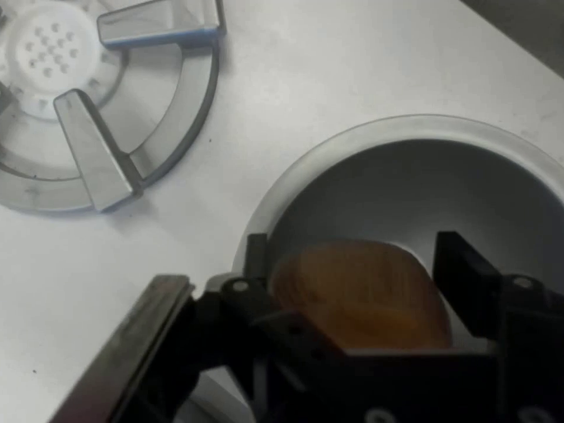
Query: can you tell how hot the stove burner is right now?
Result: no, i can't tell its temperature from a photo.
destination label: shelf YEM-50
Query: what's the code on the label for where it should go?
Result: YEM-50
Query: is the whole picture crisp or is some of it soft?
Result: some of it is soft, and the gripper parts up close look dark and a bit blurry.
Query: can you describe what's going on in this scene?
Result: a dark gripper is reaching in over a round grey metal bowl or pot, with a brownish-orange object between its fingers. it's all on a pale surface, with part of a stove burner and its metal supports at the upper left.
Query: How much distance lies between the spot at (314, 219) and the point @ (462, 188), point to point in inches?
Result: Around 2.7 inches
